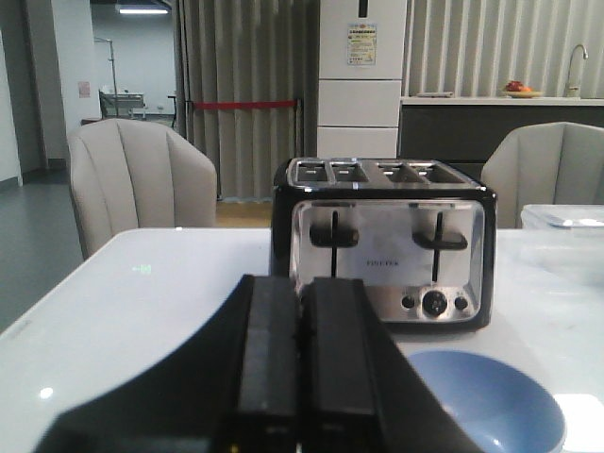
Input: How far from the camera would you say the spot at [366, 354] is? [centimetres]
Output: roughly 8.6 cm
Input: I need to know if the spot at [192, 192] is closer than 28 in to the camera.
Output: no
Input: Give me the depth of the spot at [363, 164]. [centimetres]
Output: roughly 66.6 cm
